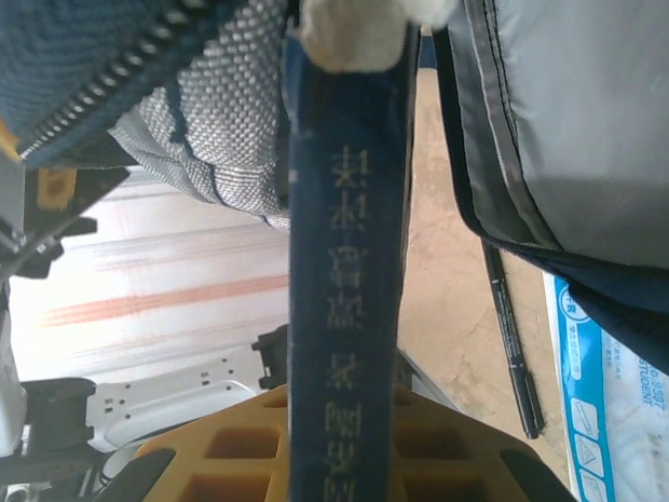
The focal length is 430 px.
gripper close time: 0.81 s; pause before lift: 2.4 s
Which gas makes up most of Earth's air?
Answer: Nitrogen
In three-dimensional space, how far apart are point [44, 433] and the navy book at [343, 313]? Tell me briefly.
Answer: Somewhere around 524 mm.
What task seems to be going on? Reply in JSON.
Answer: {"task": "handling a book near some bags"}
How far is the navy book at [343, 313] from me, looking through this camera? Tell me briefly.
Answer: Looks like 49 mm.
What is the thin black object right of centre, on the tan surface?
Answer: It is a black pen or marker.
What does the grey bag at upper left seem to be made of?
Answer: It seems to be made of woven fabric.
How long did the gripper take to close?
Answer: 0.81 s
